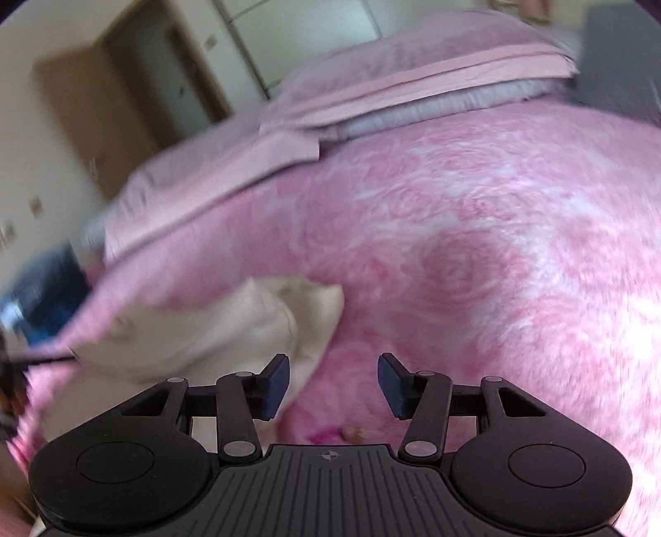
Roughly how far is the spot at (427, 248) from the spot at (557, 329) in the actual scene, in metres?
0.180m

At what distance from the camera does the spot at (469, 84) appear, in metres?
0.449m

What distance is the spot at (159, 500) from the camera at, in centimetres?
3.9cm

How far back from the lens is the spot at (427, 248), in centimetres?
34.3cm

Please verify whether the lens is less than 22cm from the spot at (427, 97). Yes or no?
no

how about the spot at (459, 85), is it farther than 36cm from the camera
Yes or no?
yes

